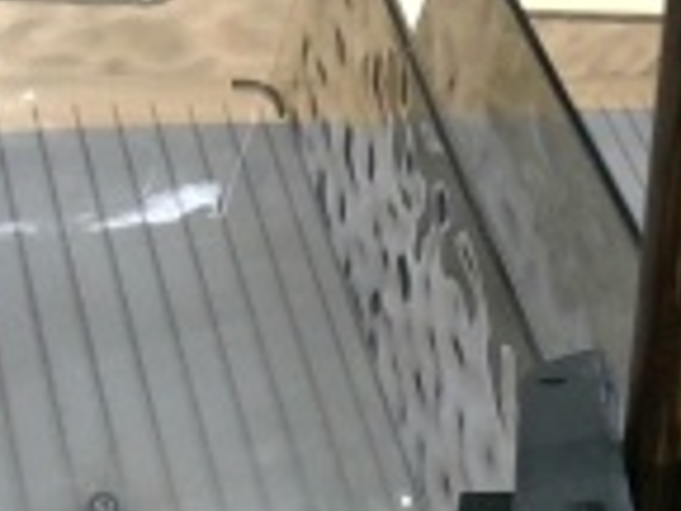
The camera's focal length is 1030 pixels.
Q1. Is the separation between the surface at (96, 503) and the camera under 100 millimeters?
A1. Nope

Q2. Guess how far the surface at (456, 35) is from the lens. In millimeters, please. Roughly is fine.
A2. 297 millimeters

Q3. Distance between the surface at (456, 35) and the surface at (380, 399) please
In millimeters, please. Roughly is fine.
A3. 105 millimeters

